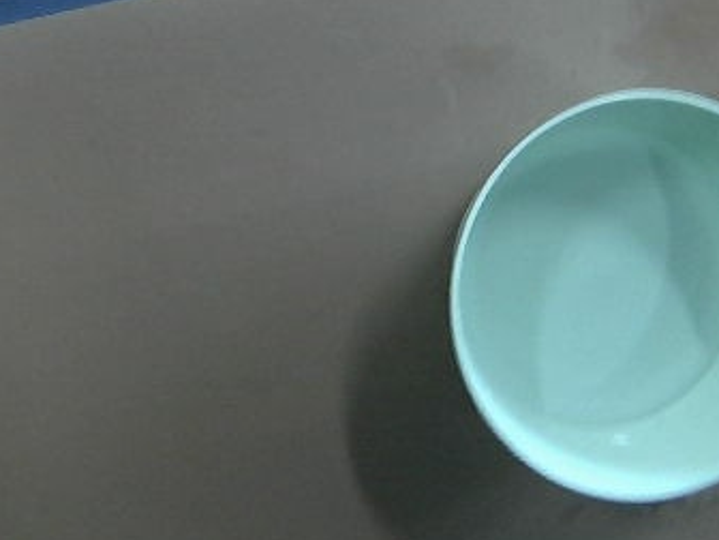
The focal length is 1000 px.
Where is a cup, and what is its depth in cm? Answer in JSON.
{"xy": [645, 283], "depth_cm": 33.6}
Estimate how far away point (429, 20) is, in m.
0.332
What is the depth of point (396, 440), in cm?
33.1
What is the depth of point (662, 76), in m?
0.341
